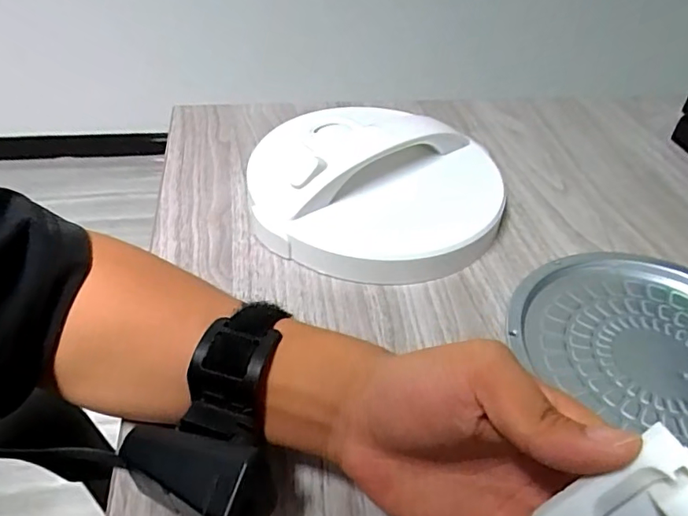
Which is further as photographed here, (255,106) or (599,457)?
(255,106)

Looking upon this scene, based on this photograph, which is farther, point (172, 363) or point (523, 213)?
point (523, 213)

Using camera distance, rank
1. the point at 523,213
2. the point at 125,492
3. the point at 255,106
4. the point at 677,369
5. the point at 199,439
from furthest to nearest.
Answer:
the point at 255,106 → the point at 523,213 → the point at 677,369 → the point at 125,492 → the point at 199,439

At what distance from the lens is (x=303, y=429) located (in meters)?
0.230

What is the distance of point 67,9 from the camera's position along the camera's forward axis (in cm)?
45.1

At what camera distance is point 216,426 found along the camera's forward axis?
0.764ft

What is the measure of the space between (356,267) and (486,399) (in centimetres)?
18.8

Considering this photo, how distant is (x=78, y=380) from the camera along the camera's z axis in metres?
0.261

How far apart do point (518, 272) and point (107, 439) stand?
0.361 metres

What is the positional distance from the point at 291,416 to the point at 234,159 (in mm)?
302

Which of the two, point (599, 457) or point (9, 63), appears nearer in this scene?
point (599, 457)

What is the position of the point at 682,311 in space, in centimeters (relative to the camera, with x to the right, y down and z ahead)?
(22.7, 3.6, 35.9)

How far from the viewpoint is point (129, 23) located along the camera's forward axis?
1.409 ft

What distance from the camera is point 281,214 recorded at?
1.201 ft

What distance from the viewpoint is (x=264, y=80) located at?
0.487 meters

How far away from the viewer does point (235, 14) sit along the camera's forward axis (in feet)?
1.151

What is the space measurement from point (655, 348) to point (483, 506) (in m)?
0.197

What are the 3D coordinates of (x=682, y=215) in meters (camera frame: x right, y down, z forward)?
(0.280, -0.035, 0.442)

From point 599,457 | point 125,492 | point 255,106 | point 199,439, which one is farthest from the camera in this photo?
point 255,106

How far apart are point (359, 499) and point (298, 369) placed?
0.078 metres

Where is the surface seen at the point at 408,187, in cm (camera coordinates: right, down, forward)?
(5.0, -5.5, 41.5)

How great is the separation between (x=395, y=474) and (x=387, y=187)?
24.4 centimetres

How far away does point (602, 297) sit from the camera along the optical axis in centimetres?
36.3
